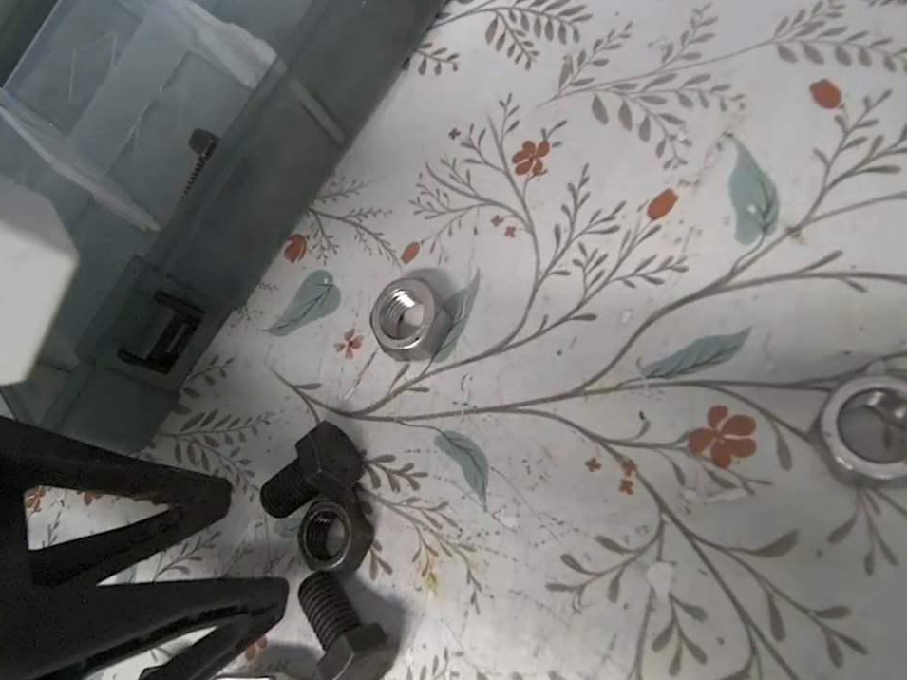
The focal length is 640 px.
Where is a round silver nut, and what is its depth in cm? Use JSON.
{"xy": [410, 322], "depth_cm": 22.2}
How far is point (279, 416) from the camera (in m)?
0.239
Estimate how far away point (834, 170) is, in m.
0.175
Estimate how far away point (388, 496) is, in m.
0.211
